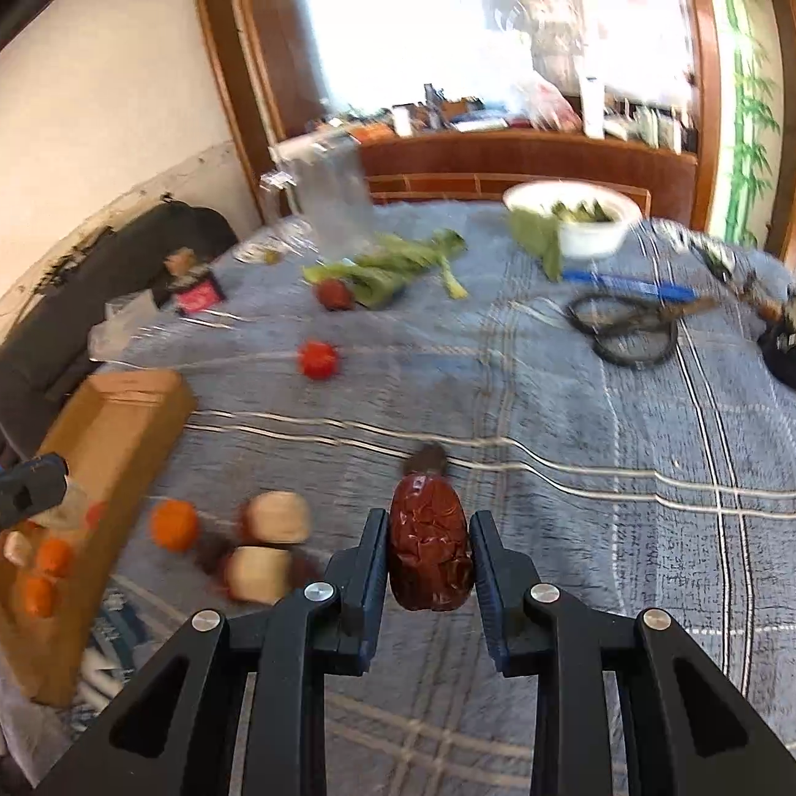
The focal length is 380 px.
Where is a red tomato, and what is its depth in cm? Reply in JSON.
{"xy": [317, 357], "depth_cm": 26.2}
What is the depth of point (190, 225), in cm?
96.7
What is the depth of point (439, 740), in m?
0.118
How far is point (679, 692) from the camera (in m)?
0.044
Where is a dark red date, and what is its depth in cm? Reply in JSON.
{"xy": [430, 562], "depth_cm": 9.4}
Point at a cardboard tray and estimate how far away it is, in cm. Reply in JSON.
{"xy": [117, 432], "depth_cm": 27.8}
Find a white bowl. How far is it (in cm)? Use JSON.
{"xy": [586, 241], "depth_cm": 30.6}
